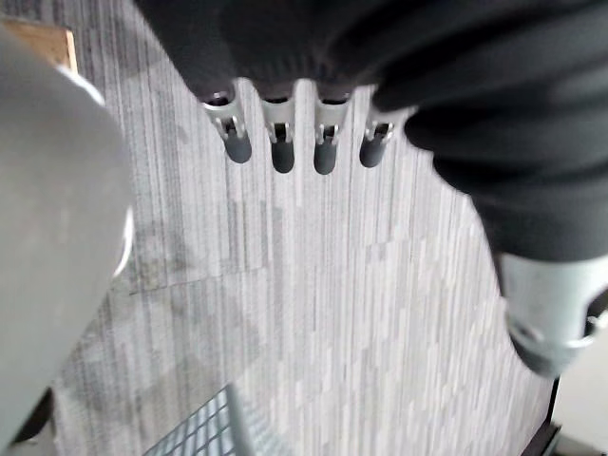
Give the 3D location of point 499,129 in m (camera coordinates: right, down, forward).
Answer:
(0.035, -0.020, 0.054)

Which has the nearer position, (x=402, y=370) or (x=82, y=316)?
(x=82, y=316)

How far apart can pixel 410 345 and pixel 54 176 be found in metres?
0.984

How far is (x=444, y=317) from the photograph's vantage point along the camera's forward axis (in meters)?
1.018

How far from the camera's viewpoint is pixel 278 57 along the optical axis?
69 millimetres

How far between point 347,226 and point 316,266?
0.432 feet

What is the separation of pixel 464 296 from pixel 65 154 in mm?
1202

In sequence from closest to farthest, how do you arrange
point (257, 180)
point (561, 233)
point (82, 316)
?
1. point (561, 233)
2. point (82, 316)
3. point (257, 180)

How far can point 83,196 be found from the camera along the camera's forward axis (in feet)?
0.479

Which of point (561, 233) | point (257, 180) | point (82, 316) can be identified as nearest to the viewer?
point (561, 233)

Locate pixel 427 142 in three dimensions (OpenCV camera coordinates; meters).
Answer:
(0.028, -0.023, 0.069)

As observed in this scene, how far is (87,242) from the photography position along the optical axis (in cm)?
14.4

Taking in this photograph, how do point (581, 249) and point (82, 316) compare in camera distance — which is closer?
point (581, 249)

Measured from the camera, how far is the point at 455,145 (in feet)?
0.213

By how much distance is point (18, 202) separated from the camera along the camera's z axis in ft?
0.338

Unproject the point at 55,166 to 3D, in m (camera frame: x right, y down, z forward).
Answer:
(-0.112, -0.031, 0.125)

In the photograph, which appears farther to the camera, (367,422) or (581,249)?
(367,422)

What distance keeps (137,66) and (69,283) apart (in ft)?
1.391

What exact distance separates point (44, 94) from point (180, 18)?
4.79 inches

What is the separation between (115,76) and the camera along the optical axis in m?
0.407

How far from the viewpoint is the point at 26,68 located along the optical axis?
13.0cm

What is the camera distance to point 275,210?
23.71 inches

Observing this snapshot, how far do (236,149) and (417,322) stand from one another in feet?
3.056
